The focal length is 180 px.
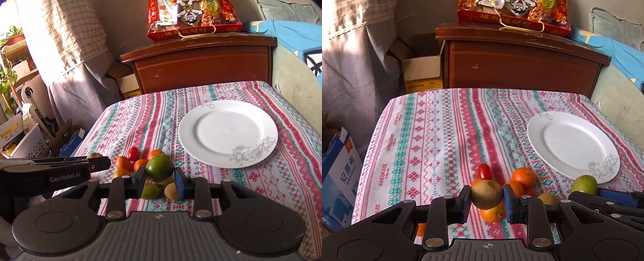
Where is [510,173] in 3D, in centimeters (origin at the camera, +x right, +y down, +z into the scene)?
(4.1, 6.5, 26.5)

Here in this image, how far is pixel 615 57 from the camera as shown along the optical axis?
1.320 ft

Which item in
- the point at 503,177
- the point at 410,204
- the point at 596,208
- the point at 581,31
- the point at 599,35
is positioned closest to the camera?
the point at 410,204

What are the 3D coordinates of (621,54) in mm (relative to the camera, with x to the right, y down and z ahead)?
(388, -227, 375)

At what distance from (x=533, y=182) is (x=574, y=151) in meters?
0.134

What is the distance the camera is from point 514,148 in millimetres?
310

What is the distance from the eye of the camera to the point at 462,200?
110 mm

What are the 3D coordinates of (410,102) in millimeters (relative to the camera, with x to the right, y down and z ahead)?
(-165, -67, 392)

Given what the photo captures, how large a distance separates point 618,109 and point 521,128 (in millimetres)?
319

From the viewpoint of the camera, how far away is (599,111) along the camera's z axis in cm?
44.9

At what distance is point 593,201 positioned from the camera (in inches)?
4.86

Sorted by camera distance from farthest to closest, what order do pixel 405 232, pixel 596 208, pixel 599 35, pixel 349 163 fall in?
1. pixel 599 35
2. pixel 349 163
3. pixel 596 208
4. pixel 405 232

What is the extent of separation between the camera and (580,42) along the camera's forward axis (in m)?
0.548

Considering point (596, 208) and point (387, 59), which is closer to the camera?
point (596, 208)

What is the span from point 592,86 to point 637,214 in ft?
1.742

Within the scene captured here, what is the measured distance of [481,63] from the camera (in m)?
0.424

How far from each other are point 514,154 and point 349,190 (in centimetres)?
47.7

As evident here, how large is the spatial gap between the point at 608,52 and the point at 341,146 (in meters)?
0.823

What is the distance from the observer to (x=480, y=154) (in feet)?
0.965

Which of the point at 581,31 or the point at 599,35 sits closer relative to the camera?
the point at 599,35

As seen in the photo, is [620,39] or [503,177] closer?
[503,177]

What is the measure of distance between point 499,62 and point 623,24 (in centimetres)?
80.0

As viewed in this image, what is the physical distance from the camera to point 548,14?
514 millimetres
